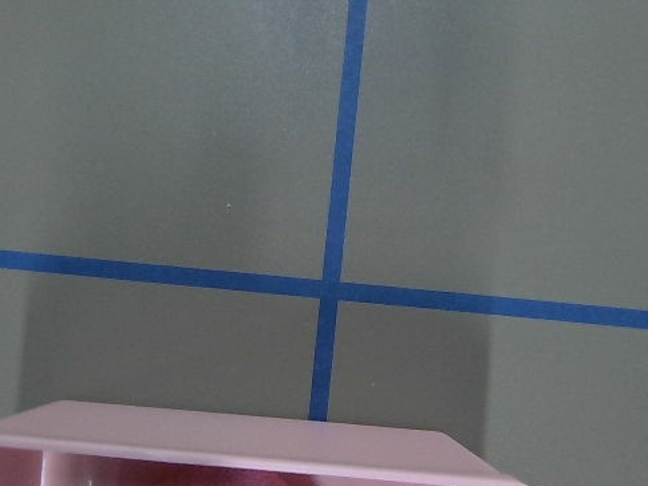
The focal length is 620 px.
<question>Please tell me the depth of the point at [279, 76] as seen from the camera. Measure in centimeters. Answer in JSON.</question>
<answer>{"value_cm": 34.6}</answer>
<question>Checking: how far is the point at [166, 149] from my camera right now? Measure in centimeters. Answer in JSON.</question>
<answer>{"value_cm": 34.3}</answer>
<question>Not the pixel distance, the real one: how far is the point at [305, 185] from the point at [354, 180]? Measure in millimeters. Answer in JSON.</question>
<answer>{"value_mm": 27}</answer>
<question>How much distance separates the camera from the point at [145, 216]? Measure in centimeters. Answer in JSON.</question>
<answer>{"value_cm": 34.2}</answer>
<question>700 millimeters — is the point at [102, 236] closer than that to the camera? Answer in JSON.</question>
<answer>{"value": true}</answer>
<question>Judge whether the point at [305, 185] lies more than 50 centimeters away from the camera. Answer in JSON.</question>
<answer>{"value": false}</answer>
